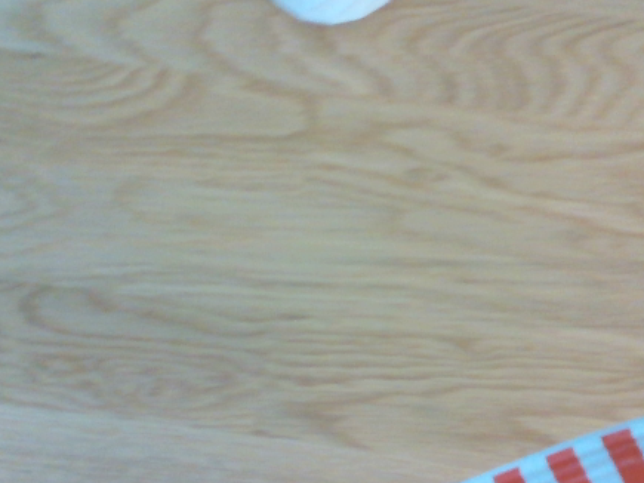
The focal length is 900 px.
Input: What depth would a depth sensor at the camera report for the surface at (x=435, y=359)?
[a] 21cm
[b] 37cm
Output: b
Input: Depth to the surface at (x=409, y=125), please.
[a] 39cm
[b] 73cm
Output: a
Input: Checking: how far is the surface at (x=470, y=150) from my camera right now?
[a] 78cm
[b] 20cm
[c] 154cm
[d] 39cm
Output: d
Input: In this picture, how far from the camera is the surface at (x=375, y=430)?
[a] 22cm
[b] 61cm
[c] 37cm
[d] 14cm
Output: c
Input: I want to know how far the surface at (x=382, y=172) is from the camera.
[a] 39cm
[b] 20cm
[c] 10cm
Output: a
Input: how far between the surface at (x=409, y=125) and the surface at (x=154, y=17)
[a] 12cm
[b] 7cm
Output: a
